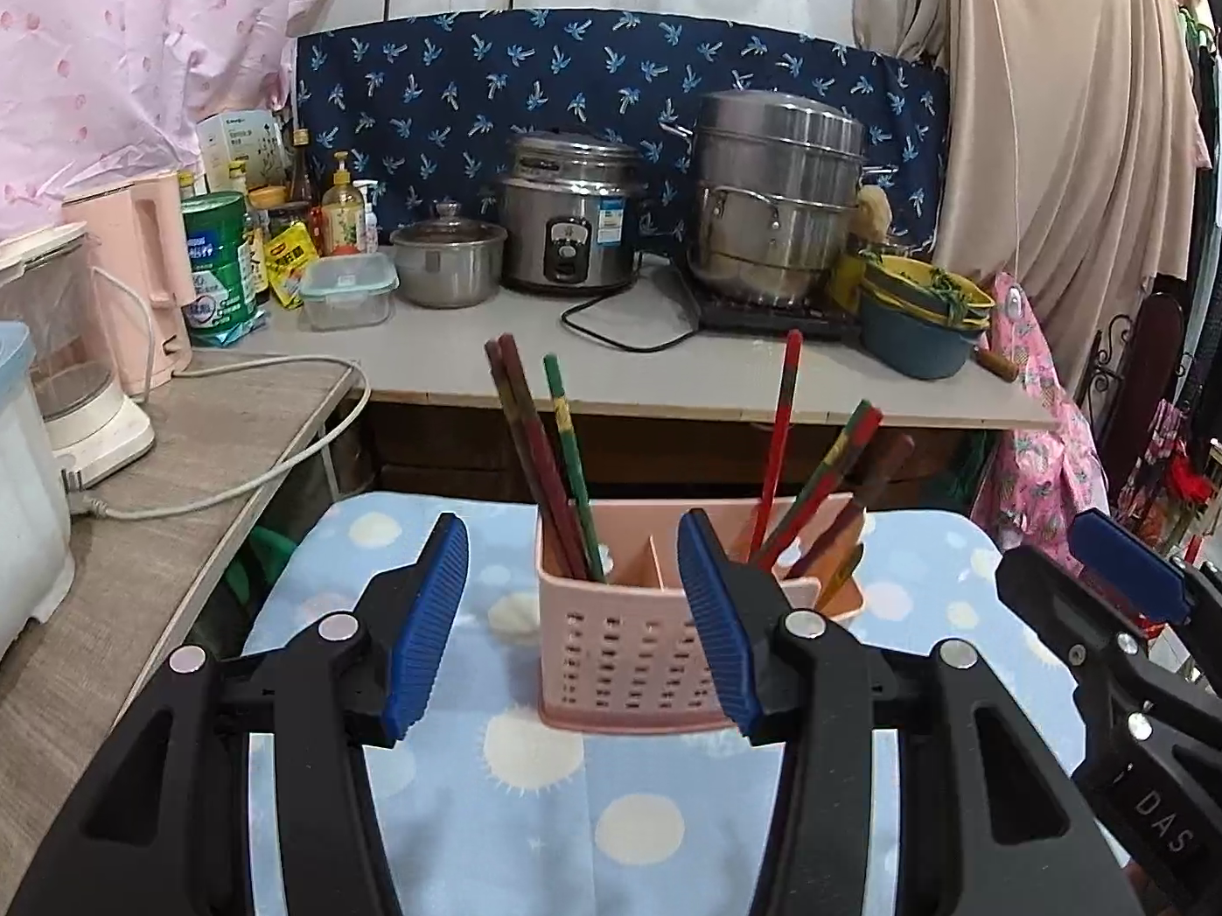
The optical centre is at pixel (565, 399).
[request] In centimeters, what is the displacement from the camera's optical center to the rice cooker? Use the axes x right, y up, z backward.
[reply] [0.1, 28.8, -79.8]
